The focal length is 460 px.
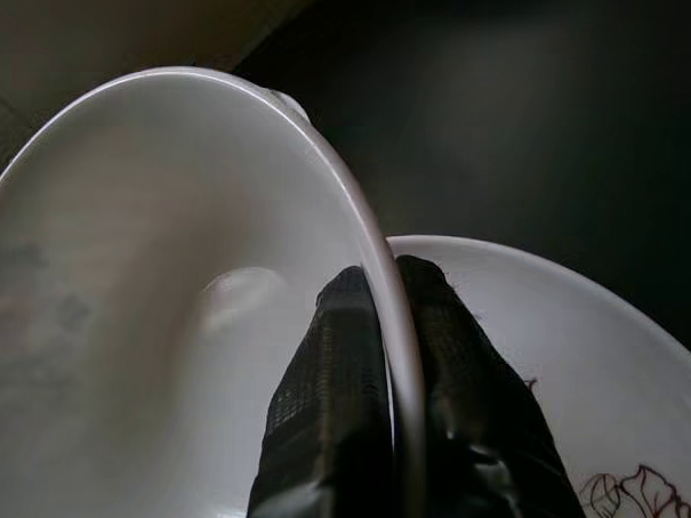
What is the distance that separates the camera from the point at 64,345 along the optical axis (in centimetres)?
14.4

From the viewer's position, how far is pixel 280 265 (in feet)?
0.411

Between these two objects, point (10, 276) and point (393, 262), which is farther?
point (10, 276)

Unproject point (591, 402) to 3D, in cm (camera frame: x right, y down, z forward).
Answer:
(7.4, 4.3, 14.2)

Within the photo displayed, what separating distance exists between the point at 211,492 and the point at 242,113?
0.104m

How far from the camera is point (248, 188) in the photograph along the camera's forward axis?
116 mm

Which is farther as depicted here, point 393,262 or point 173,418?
point 173,418

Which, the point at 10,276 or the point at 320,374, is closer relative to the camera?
the point at 320,374

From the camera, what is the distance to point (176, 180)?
126mm

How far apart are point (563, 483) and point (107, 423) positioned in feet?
0.438

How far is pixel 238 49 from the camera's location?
0.466 metres

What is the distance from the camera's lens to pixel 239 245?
13.2cm

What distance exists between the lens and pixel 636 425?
0.134 meters

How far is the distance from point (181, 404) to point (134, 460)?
21mm

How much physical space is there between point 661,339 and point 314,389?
117 millimetres

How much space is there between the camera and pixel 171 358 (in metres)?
0.147

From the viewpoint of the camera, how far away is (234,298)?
13.7cm

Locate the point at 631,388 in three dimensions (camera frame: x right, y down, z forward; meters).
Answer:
(0.083, 0.038, 0.136)

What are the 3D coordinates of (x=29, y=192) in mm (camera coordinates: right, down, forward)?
(-91, -19, 132)

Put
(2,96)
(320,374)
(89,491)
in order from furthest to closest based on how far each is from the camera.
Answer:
(2,96) → (89,491) → (320,374)

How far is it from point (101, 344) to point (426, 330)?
120 millimetres

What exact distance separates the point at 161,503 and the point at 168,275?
0.217 ft

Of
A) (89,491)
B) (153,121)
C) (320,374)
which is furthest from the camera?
(89,491)
